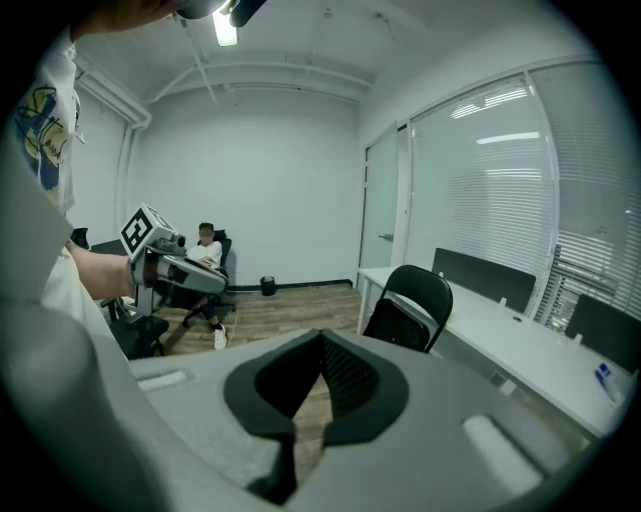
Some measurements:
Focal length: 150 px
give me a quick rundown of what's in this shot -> A fisheye view of a white-walled office with a gripper up close, a person holding a device with a black-and-white marker on the left, someone seated at the back, and a white desk with monitors by glass panels on the right.
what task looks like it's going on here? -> Handling or testing a hand-held gripper
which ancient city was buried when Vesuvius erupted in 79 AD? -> Pompeii (Herculaneum too)
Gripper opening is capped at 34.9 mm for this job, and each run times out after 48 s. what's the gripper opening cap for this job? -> The gripper opening is capped at 34.9 mm.
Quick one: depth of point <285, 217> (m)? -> 2.12 m
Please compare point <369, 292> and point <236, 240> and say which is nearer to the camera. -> point <369, 292>
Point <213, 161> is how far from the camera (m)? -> 1.65 m
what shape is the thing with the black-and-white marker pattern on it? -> It's shaped like a cube.
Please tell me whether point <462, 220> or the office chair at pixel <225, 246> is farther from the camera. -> the office chair at pixel <225, 246>
